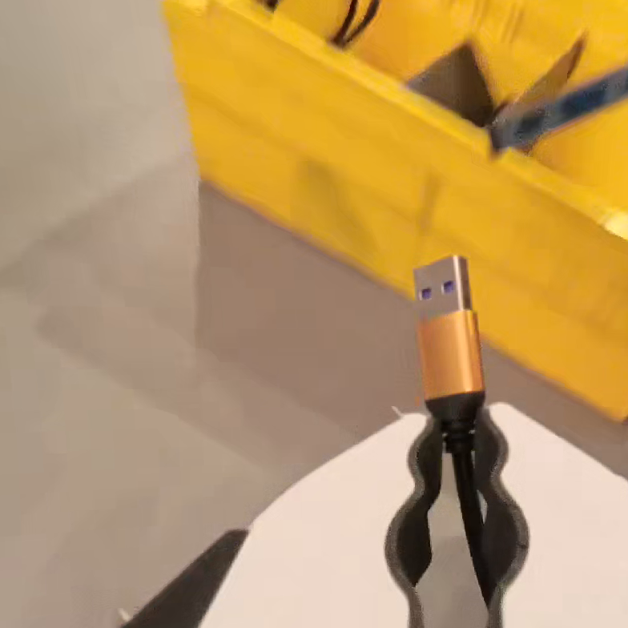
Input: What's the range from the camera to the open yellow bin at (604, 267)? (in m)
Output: 0.260 m.
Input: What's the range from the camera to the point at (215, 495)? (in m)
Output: 0.264 m.
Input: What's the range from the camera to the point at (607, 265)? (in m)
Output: 0.258 m.
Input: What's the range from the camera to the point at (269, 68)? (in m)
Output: 0.316 m.
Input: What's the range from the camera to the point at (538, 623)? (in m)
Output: 0.068 m.
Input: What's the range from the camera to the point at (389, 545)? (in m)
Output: 0.086 m.
